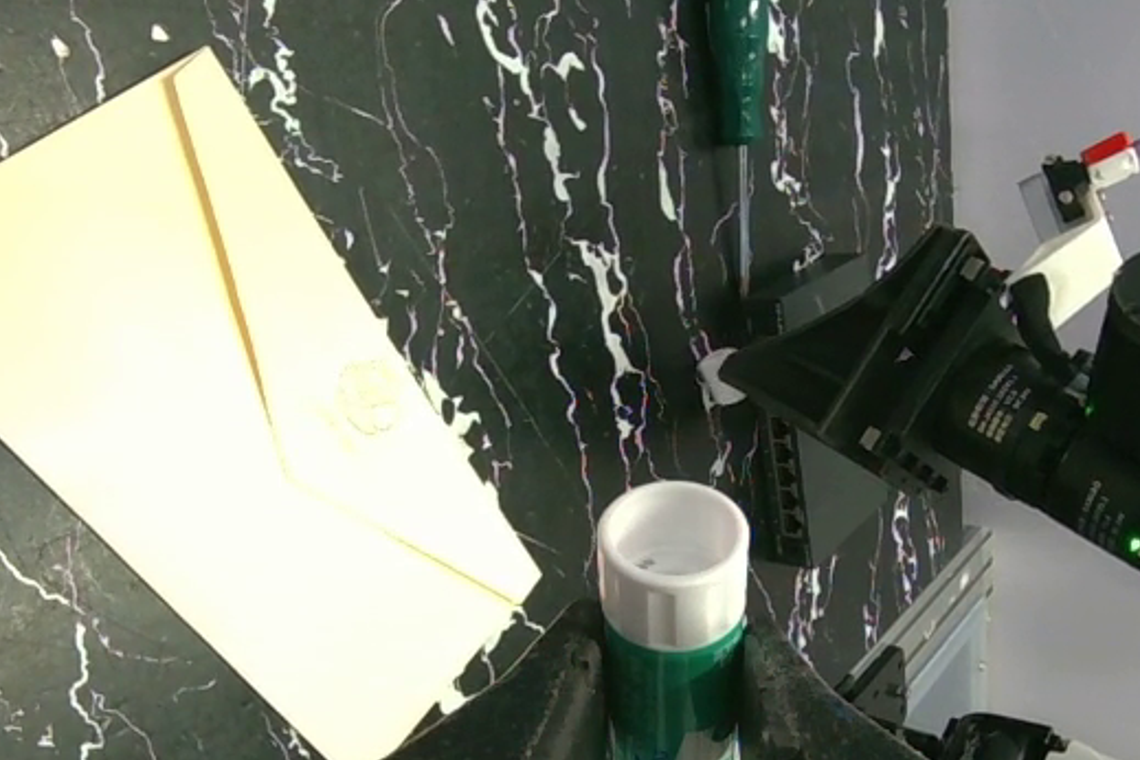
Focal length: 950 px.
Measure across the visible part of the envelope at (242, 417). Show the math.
True size ≈ 11.0 cm
Opposite edges: (84, 520), (385, 326)
Size in pixels = √((385 - 84)² + (520 - 326)²) = 358 px
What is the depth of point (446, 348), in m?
0.349
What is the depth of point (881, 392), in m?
0.397
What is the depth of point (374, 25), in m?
0.308
